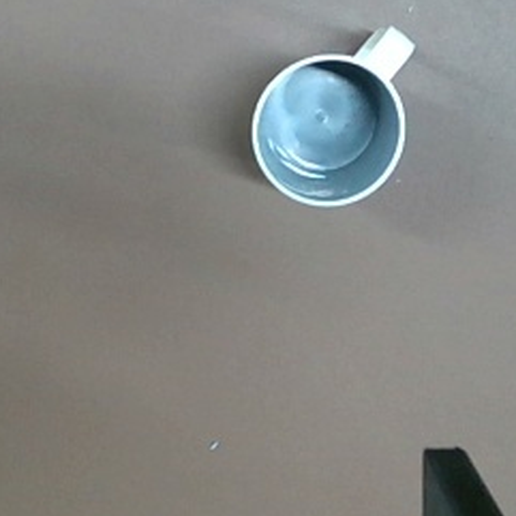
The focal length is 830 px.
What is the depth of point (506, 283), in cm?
55.1
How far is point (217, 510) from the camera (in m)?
0.586
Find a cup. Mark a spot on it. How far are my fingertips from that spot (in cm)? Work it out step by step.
Where the fingertips would meet: at (181, 463), depth ≈ 16.4 cm
Cup: at (328, 127), depth ≈ 53.3 cm
Ahead = object depth - fingertip depth = 53.3 - 16.4 = 36.9 cm
Right of the fingertips ≈ 7.0 cm
Down from the fingertips ≈ -8.2 cm
Total distance = √(ahead² + right² + down²) = √(36.9² + 7.0² + (-8.2)²) = 38.4 cm
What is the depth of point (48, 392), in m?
0.581
